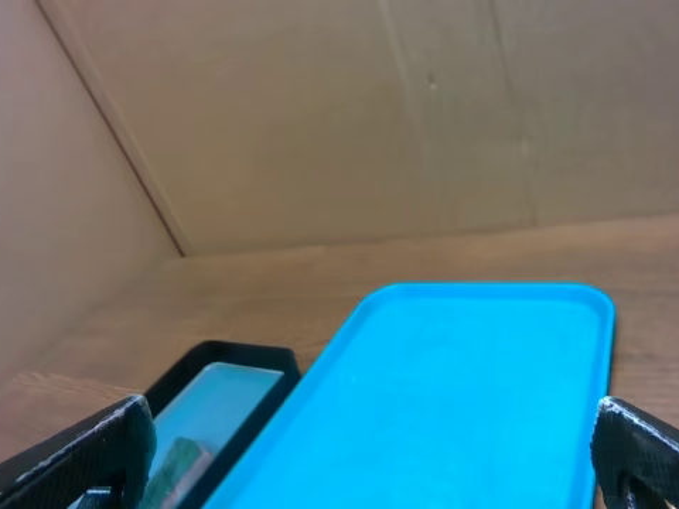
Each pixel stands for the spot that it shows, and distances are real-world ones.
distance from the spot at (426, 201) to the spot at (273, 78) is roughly 31.4 cm
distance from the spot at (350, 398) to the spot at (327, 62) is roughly 47.7 cm
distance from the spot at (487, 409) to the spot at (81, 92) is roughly 106.0 cm
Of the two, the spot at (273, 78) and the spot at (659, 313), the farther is the spot at (273, 78).
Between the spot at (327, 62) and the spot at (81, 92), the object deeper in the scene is the spot at (81, 92).
